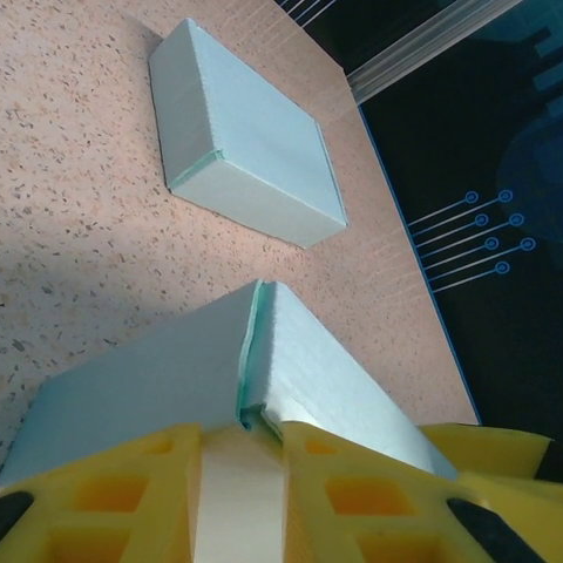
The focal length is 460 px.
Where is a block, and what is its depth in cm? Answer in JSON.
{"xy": [249, 141], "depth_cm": 27.5}
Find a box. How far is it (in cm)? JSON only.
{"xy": [137, 375], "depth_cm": 12.3}
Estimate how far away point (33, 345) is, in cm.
16.8
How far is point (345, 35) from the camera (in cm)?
67.2
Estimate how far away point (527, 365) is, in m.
0.594
